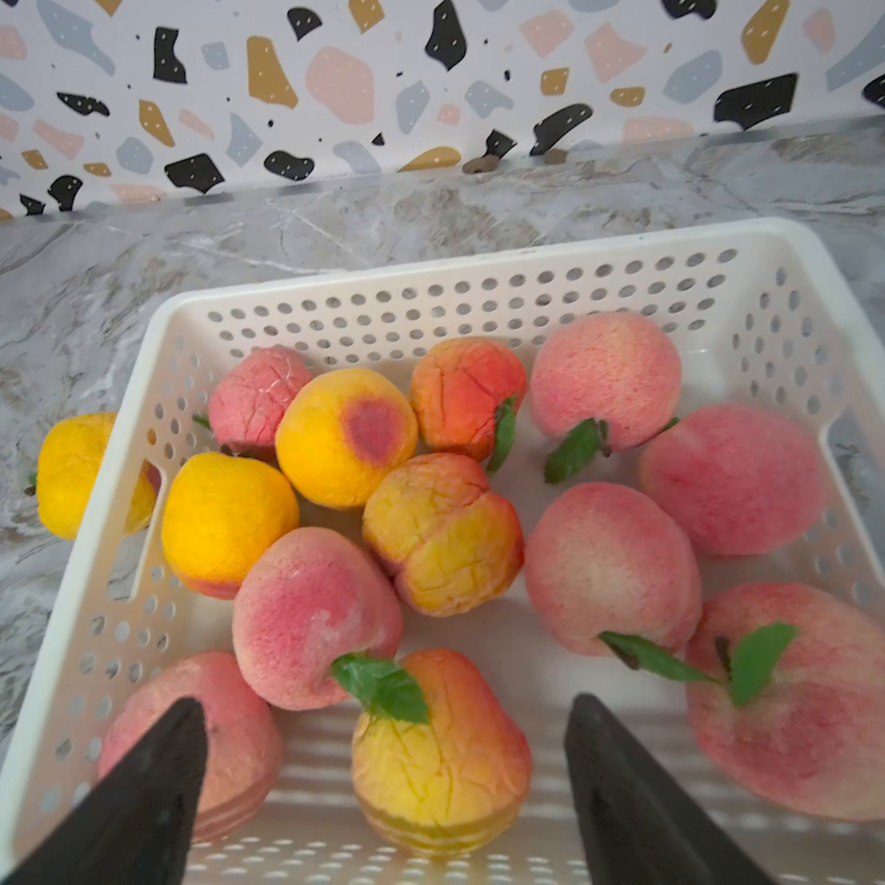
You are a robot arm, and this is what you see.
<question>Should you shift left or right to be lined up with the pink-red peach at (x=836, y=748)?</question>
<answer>right</answer>
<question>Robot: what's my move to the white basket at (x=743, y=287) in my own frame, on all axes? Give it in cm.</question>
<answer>18.4 to the right, 3.9 up and 20.3 forward</answer>
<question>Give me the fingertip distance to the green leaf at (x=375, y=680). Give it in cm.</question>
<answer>10.6</answer>
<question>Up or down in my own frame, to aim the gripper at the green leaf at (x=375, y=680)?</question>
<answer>down</answer>
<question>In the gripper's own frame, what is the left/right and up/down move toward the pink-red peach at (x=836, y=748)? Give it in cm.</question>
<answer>14.1 to the right and 6.3 down</answer>
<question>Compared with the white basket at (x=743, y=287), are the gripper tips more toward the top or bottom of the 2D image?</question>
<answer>bottom</answer>
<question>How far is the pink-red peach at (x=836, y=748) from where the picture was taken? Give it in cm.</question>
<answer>15.7</answer>
